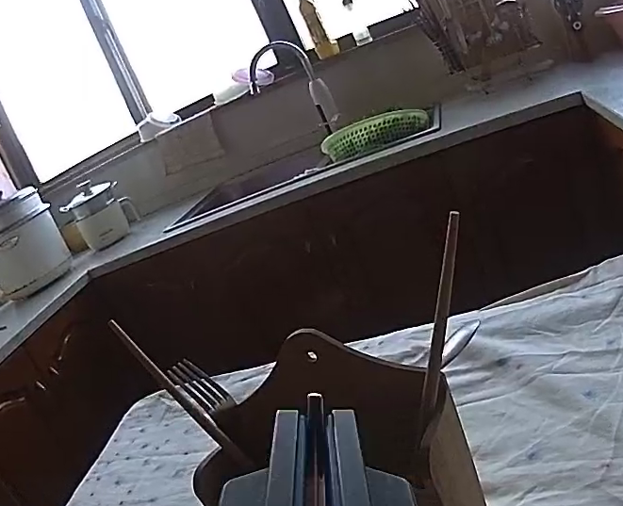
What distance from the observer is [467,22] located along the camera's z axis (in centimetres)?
144.2

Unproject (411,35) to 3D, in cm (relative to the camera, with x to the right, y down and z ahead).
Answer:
(29.8, -65.2, 163.5)

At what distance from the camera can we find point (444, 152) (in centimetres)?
127.0

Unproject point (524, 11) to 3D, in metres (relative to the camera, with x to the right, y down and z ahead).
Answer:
(0.579, -0.661, 1.412)

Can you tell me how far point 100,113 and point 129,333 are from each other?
99.5 centimetres

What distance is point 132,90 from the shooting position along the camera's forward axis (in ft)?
6.770

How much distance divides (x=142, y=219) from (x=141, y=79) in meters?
0.559

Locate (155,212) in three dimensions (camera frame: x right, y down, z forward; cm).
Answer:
(-53.7, -14.1, 194.7)

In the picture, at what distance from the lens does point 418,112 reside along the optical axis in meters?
1.415

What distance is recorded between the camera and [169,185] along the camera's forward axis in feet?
6.547

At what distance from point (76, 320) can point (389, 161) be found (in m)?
0.926

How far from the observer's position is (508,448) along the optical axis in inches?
16.08

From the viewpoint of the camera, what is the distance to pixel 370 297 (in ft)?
4.723

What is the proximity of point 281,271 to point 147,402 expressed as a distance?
2.451 ft

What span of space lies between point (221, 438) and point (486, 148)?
106.9 cm

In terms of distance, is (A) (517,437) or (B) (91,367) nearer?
(A) (517,437)

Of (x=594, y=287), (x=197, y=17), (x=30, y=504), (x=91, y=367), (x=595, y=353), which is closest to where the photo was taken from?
(x=595, y=353)

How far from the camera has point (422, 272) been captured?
138.9cm

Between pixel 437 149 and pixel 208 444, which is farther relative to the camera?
pixel 437 149

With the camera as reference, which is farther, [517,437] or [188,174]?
[188,174]

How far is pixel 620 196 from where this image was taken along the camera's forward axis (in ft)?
3.603

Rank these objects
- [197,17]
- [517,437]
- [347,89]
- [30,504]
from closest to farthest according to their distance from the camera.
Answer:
[517,437] → [30,504] → [347,89] → [197,17]

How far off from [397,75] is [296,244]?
2.099ft
